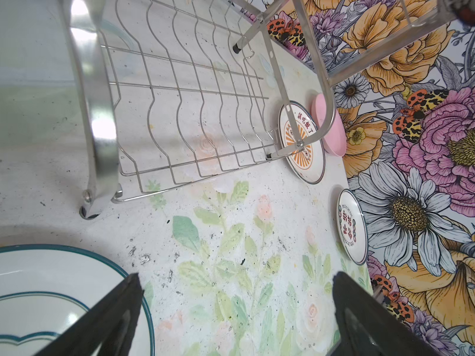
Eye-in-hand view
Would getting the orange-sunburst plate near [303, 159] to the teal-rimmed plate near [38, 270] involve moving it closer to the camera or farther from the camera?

closer

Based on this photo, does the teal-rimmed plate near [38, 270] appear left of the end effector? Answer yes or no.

yes

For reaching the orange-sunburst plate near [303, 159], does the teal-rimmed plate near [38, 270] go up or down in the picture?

up

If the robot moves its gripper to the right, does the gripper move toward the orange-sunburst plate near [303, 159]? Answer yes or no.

yes

